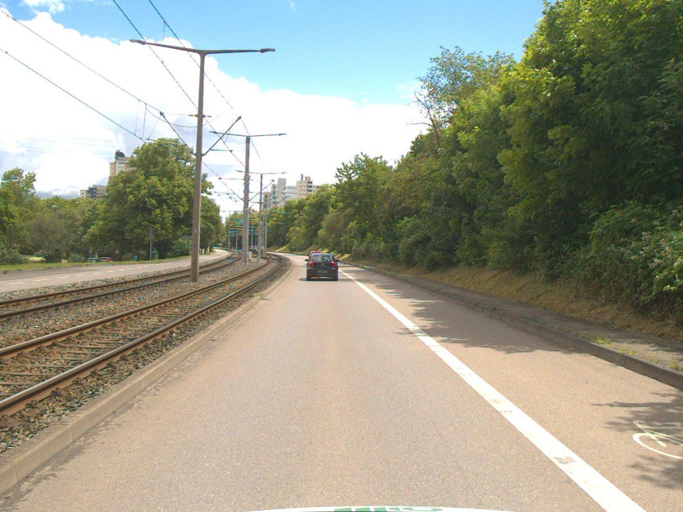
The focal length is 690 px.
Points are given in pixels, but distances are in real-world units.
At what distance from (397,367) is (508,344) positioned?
335 cm

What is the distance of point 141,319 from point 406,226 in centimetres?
3231

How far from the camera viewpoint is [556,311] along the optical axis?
17.3 meters

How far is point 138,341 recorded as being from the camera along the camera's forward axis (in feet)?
41.6

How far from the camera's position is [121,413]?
6.49 metres

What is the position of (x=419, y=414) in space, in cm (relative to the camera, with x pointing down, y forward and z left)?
(145, 663, -75)

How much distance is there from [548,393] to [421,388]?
55.7 inches

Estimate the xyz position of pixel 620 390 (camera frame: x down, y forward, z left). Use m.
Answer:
(1.48, 7.93, -3.22)

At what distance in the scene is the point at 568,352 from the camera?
1106cm

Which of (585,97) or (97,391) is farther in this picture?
(585,97)

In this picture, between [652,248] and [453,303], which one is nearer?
[652,248]

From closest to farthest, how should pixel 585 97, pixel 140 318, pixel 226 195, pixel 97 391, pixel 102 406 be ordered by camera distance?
pixel 102 406 < pixel 97 391 < pixel 585 97 < pixel 140 318 < pixel 226 195

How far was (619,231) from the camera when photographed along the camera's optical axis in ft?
47.2

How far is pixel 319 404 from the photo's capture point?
23.6 feet

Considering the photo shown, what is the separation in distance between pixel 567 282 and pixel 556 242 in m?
1.52

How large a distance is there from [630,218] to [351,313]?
23.3 ft

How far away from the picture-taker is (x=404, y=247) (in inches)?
1830

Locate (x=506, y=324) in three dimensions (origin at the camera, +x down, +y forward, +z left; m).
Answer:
(1.47, 15.46, -3.70)

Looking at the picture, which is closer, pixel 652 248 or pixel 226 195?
pixel 652 248

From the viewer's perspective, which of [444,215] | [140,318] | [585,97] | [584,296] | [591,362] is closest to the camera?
[591,362]

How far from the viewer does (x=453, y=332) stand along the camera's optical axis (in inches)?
541

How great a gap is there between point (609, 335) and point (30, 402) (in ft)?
30.4

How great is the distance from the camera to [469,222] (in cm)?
3400
